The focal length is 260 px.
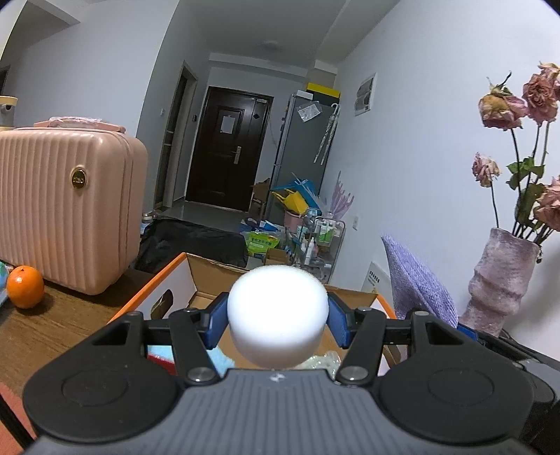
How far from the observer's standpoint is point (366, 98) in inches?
71.60

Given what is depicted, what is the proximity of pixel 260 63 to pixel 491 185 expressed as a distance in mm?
4387

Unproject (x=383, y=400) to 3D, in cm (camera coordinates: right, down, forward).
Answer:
(2.4, 3.8, 4.8)

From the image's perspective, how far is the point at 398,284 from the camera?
0.628ft

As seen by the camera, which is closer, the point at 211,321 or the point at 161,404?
the point at 161,404

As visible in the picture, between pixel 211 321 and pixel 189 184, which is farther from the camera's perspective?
pixel 189 184

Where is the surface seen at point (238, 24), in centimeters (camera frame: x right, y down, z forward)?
(-50.7, -268.7, 254.2)

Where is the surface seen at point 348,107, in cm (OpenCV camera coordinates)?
(69.9, -126.1, 233.7)

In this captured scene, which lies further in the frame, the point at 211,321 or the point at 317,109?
the point at 317,109

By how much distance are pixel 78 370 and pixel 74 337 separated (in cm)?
28.0

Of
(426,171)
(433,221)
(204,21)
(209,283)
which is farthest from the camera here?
(204,21)

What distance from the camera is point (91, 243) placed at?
275 mm

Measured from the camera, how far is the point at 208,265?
40.0 cm

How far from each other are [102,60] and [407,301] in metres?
3.184

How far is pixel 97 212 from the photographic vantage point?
26.9cm

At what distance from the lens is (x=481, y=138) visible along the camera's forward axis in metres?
0.684

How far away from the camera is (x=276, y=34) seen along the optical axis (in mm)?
2713

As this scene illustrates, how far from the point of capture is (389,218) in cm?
133.6

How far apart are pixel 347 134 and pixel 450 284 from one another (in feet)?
6.128

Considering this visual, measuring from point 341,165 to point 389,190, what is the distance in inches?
39.20

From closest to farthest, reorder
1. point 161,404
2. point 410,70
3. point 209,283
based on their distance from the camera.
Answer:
1. point 161,404
2. point 209,283
3. point 410,70

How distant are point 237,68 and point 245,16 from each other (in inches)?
64.25

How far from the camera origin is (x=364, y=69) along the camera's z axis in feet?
6.551
